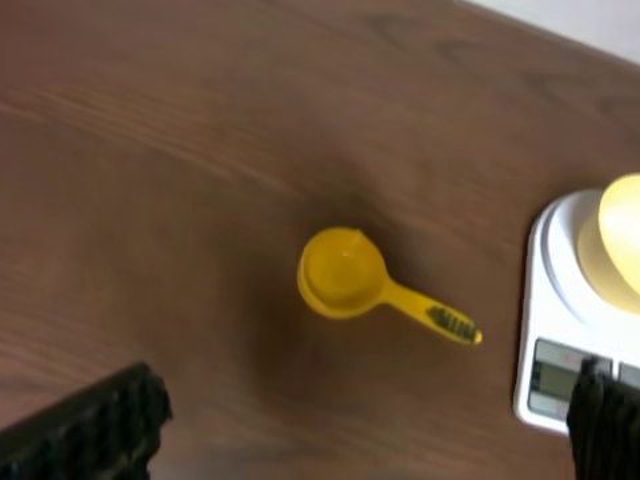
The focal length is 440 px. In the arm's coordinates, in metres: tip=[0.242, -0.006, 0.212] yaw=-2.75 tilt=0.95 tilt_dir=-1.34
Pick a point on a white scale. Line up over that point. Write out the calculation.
White scale: pixel (576, 327)
Where the gripper would land: (293, 441)
Error right in the image ≈ 0.213 m
Error up in the image ≈ 0.086 m
Image right, in the arm's axes = (cos(yaw), sin(yaw)) = (cos(-2.75), sin(-2.75)) = (-0.924, -0.382)
Image up, in the arm's axes = (-sin(yaw), cos(yaw)) = (0.382, -0.924)
Move = error right · image right + error up · image up = 0.213 · (-0.924, -0.382) + 0.086 · (0.382, -0.924) = (-0.164, -0.161) m
Goal = tip + move = (0.242, -0.006) + (-0.164, -0.161) = (0.078, -0.167) m
Length of the move = √((-0.164)² + (-0.161)²) = 0.230 m
Lined up before moving (within 0.02 m)? 0.230 ≥ 0.02, so no
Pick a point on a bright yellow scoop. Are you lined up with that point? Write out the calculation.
Bright yellow scoop: pixel (346, 284)
Where the gripper would land: (293, 441)
Error right in the image ≈ 0.026 m
Error up in the image ≈ 0.103 m
Image right, in the arm's axes = (cos(yaw), sin(yaw)) = (cos(-2.75), sin(-2.75)) = (-0.924, -0.382)
Image up, in the arm's axes = (-sin(yaw), cos(yaw)) = (0.382, -0.924)
Move = error right · image right + error up · image up = 0.026 · (-0.924, -0.382) + 0.103 · (0.382, -0.924) = (0.015, -0.105) m
Goal = tip + move = (0.242, -0.006) + (0.015, -0.105) = (0.257, -0.111) m
Length of the move = √(0.015² + (-0.105)²) = 0.106 m
Lined up (within 0.02 m)? 0.106 ≥ 0.02, so no
